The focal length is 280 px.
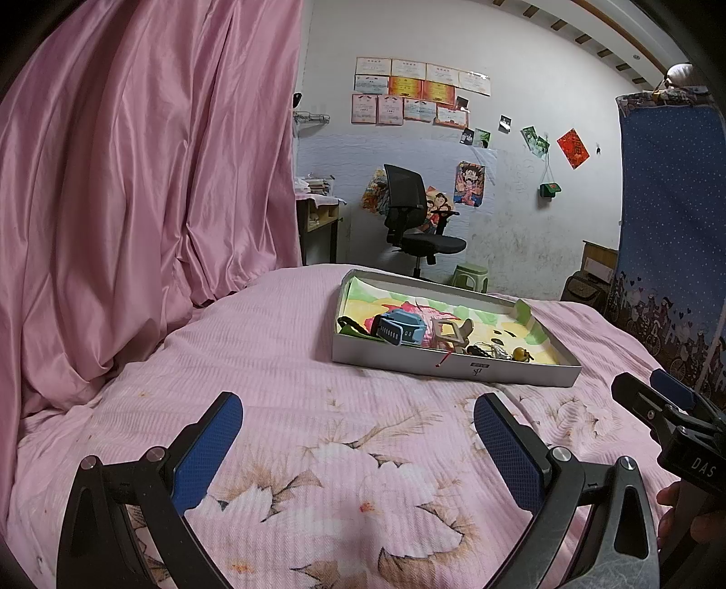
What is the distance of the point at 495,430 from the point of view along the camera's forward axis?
0.275 feet

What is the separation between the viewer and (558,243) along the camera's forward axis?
199.9 centimetres

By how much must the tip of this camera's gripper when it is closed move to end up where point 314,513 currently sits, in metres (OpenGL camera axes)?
(-0.023, -0.067, 0.014)

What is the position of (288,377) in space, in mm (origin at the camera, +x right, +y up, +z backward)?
(-64, -55, -243)

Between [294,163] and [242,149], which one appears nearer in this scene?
[242,149]

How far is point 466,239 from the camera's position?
6.844 feet

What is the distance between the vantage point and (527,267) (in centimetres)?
211.7

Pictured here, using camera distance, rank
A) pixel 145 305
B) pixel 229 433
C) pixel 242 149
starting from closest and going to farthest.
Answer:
pixel 229 433 → pixel 145 305 → pixel 242 149

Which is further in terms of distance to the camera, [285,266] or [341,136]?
[341,136]

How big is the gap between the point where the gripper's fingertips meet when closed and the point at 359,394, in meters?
0.111

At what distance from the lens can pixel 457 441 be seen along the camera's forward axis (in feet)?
0.673

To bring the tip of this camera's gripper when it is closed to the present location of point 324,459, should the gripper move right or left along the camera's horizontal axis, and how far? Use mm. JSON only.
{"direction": "left", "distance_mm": 20}

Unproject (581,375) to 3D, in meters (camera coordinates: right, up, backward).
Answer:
(0.336, -0.090, -0.315)

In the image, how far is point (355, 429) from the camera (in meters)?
0.188

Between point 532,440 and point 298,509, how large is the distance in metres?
0.116

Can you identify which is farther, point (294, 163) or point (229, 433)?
point (294, 163)

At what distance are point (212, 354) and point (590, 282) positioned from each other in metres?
1.731

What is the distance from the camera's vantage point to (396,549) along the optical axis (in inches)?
3.97

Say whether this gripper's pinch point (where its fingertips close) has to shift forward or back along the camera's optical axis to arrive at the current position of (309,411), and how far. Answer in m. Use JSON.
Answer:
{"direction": "forward", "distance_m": 0.068}

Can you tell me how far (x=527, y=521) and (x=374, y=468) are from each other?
0.114 metres

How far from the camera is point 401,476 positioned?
148 mm

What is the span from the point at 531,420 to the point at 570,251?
2.638 m

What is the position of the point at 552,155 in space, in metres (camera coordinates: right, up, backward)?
(1.709, 1.418, -1.706)

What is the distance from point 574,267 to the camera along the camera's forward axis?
6.751 ft

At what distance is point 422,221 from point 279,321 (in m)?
1.879

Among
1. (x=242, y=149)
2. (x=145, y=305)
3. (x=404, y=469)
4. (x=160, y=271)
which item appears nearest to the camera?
(x=404, y=469)

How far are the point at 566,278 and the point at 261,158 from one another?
264.5 cm
